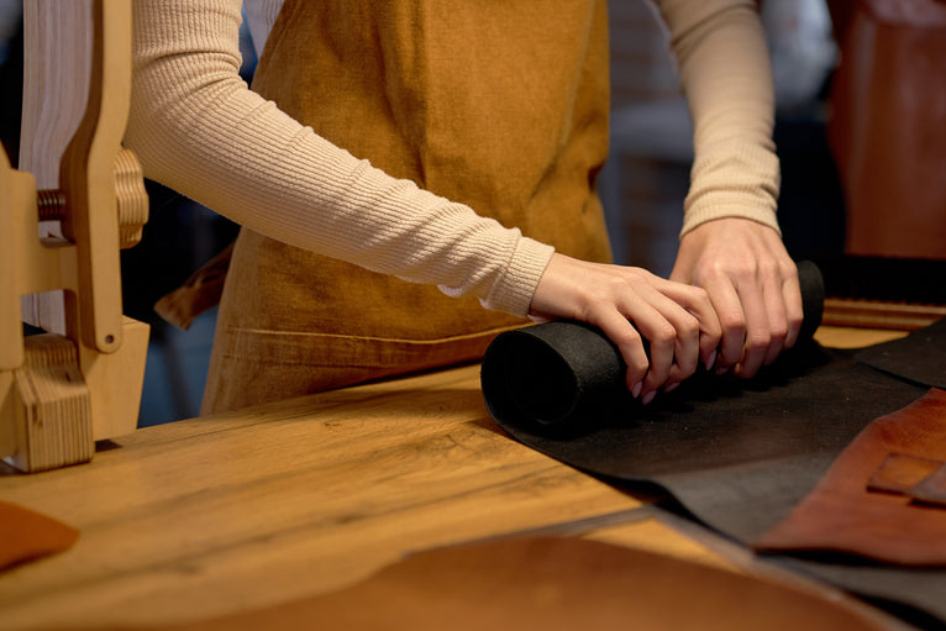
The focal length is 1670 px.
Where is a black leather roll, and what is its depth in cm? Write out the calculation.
Pixel: (581, 369)
Opposite edges: (484, 396), (823, 300)
Apparent size = √((823 − 484)² + (396 − 300)²) = 352 px
Real size ≈ 30.3 cm
Distance from the camera = focal length × real size ÷ apparent size = 1670 × 30.3 ÷ 352 = 143.8 cm
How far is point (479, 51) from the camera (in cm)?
168.5
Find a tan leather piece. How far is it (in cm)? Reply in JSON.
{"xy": [888, 510], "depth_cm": 122.5}
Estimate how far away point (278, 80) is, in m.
1.633
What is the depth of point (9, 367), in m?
1.305
